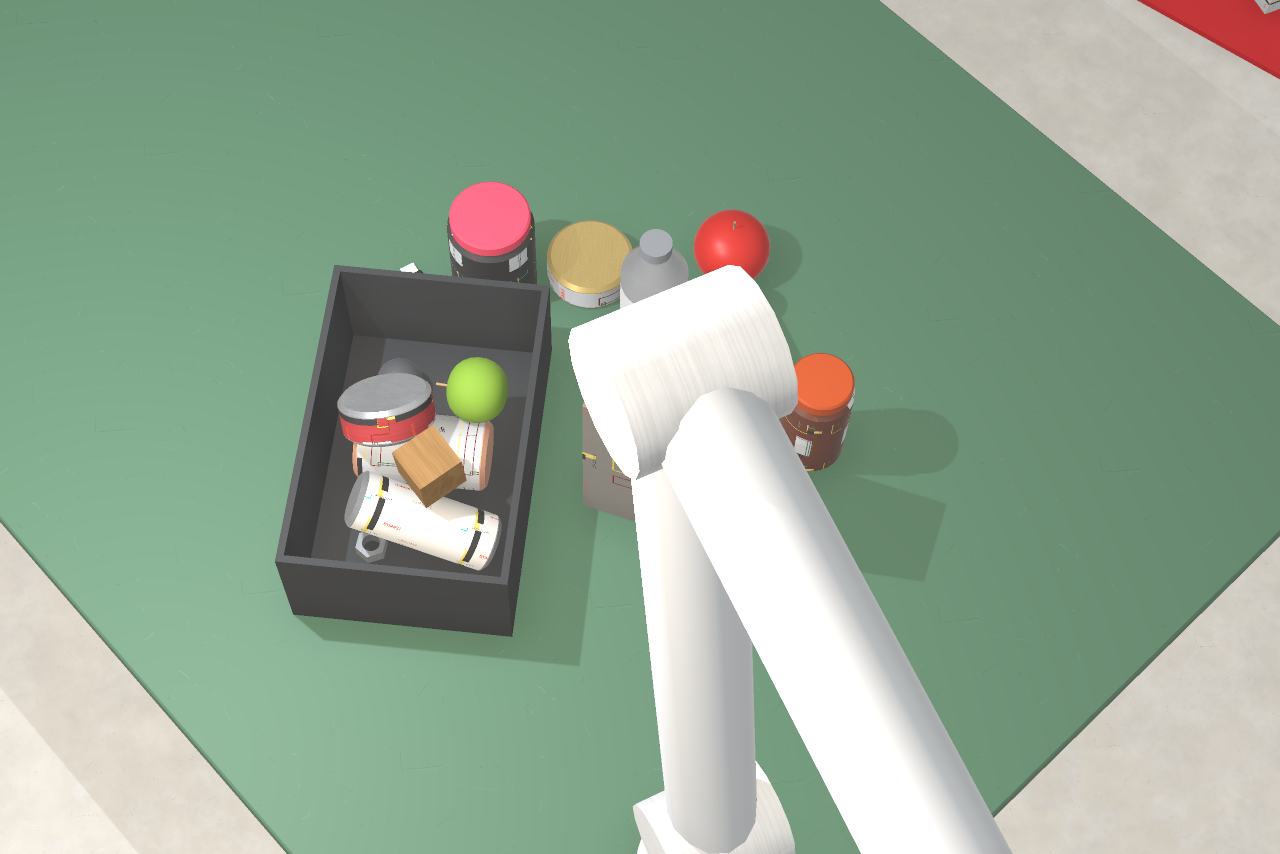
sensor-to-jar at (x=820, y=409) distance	5.9 feet
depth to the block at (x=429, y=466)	5.8 feet
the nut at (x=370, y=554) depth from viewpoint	6.0 feet
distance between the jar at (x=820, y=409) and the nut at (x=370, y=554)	1.4 feet
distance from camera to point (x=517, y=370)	6.4 feet
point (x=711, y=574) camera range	4.1 feet
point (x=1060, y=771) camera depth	8.1 feet
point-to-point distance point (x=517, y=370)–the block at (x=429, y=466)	0.7 feet
